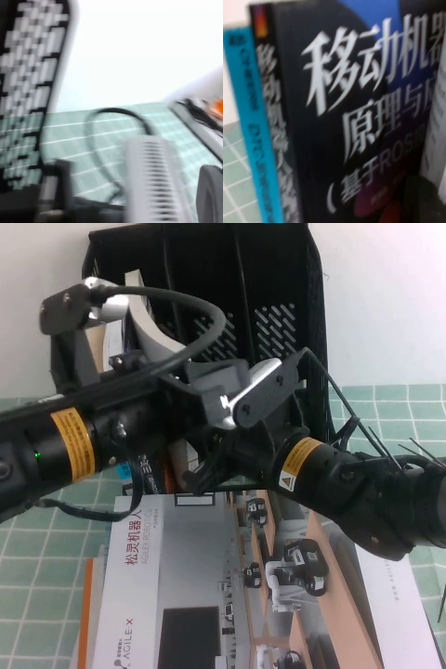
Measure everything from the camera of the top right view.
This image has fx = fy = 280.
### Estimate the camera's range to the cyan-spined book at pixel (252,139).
The depth is 11.3 cm.

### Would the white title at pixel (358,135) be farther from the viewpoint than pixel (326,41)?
Yes

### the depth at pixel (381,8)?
10.1 cm, roughly.

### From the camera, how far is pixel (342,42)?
About 9.5 cm.

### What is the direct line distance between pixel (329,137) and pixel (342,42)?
I get 3.4 cm.

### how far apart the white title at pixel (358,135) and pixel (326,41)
The distance is about 4.0 cm.

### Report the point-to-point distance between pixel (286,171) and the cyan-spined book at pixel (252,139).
The distance is about 2.1 cm.

